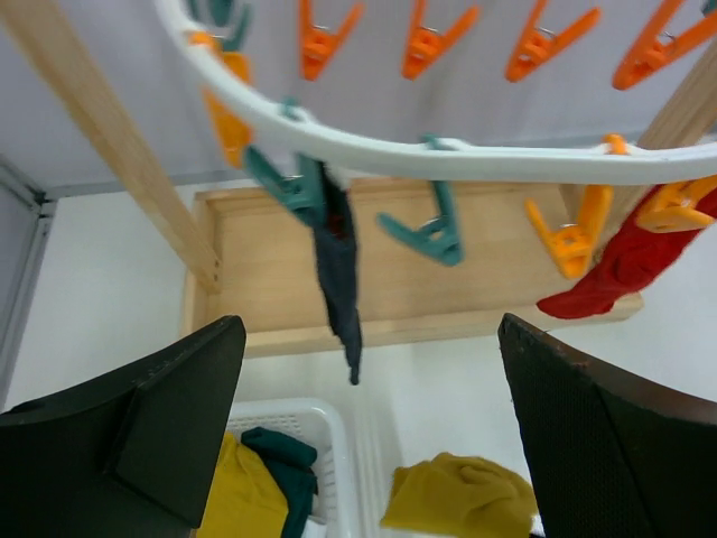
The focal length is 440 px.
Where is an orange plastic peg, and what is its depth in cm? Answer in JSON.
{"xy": [648, 55], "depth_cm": 23.5}
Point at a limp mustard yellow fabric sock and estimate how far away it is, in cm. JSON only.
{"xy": [452, 495], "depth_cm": 25.2}
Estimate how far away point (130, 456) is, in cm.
8.2
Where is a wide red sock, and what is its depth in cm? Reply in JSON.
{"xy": [639, 254], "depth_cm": 29.8}
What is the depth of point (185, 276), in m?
0.619
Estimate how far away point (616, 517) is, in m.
0.077
